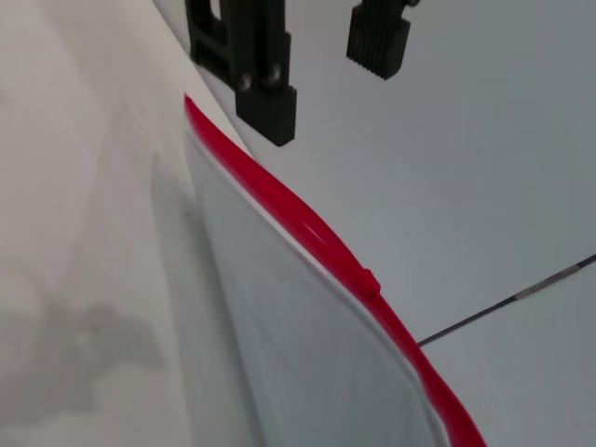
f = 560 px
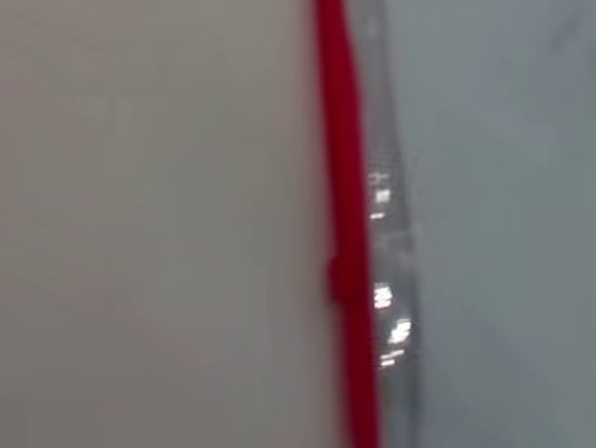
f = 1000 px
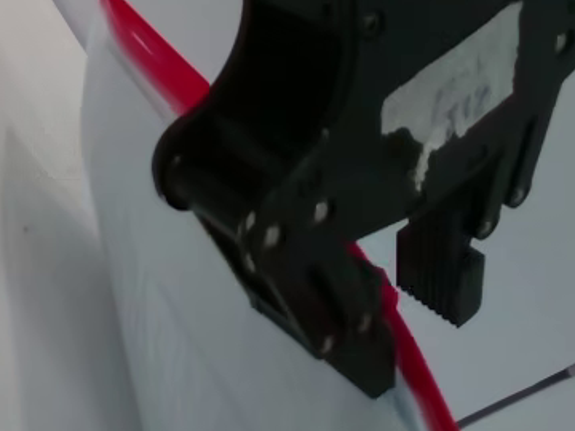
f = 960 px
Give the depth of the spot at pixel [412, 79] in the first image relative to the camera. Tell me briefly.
That's 393 mm.
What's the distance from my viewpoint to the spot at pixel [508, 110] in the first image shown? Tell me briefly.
364 mm.
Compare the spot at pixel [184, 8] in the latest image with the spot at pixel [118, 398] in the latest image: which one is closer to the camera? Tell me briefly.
The closer one is the spot at pixel [118, 398] in the latest image.
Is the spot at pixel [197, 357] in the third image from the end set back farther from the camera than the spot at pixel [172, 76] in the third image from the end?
No
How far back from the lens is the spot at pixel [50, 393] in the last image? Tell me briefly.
Close to 355 mm.
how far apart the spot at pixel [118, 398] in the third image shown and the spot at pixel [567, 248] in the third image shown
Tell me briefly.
It's about 191 mm.
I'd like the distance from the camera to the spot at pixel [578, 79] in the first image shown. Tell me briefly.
That's 339 mm.
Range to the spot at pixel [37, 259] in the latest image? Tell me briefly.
Roughly 387 mm from the viewpoint.
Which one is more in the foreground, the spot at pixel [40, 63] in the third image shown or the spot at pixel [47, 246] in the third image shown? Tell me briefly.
The spot at pixel [47, 246] in the third image shown is the nearer one.
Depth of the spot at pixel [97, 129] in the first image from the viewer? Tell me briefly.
Around 361 mm.
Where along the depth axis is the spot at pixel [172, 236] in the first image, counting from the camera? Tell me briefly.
Looks like 359 mm.
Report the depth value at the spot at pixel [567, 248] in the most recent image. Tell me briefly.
It's roughly 404 mm from the lens.
